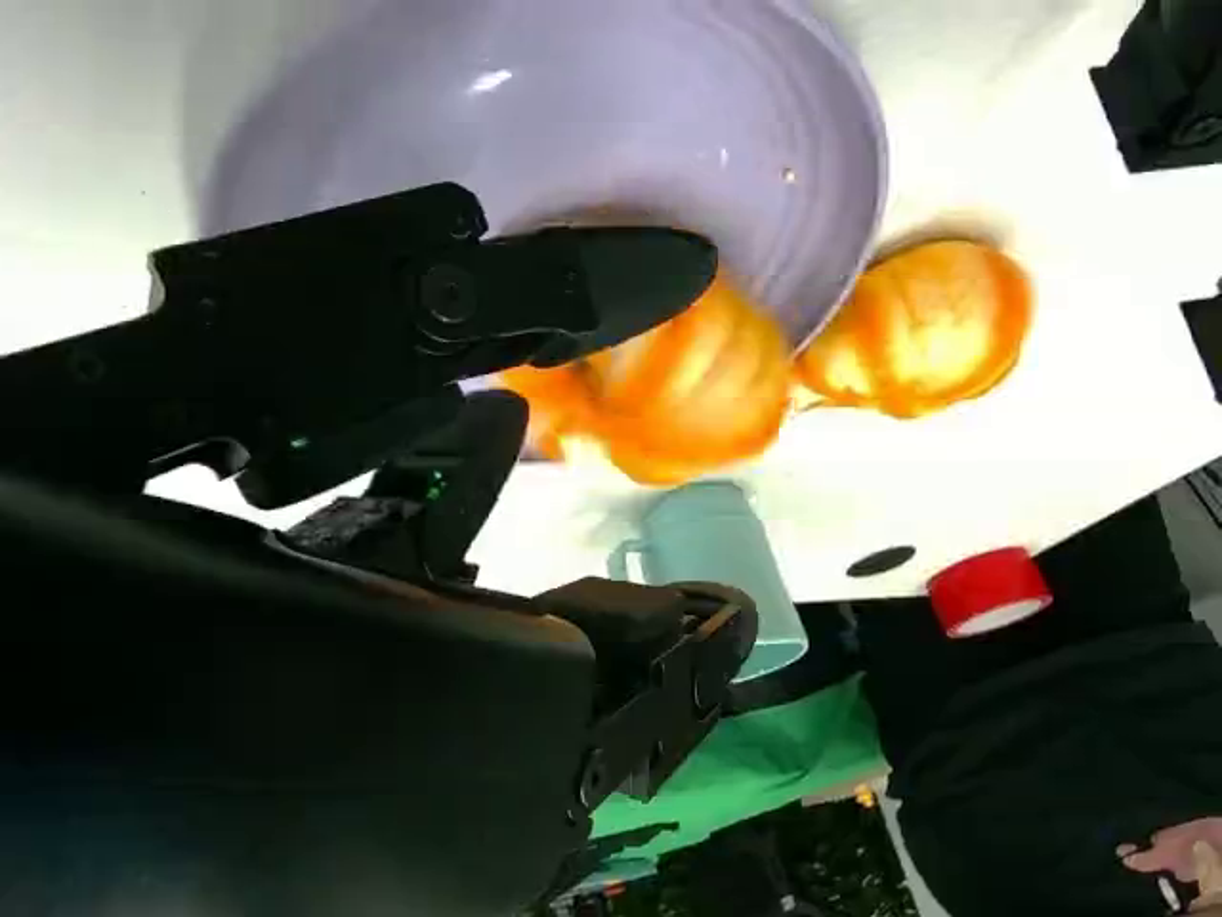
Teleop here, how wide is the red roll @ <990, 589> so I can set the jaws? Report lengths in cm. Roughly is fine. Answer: 10 cm
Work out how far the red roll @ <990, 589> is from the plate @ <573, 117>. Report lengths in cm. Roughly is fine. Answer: 60 cm or so.
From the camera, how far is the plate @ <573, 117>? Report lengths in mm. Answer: I'd estimate 202 mm.
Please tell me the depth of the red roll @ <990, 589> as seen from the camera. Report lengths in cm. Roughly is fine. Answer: That's 65 cm.
